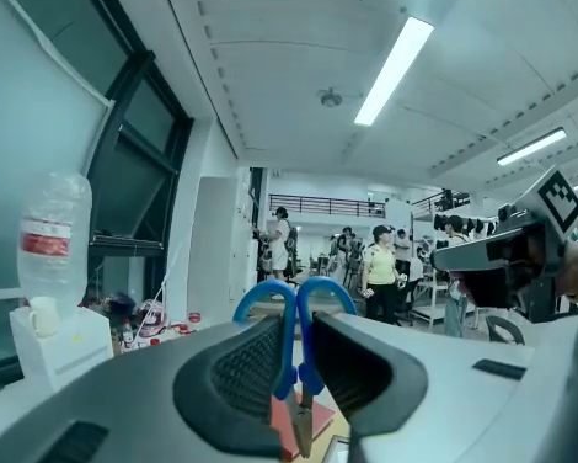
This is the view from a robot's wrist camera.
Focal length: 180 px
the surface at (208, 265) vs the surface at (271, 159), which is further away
The surface at (271, 159).

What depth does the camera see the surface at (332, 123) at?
2.23 m.

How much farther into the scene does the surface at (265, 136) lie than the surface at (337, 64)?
1.29 m.

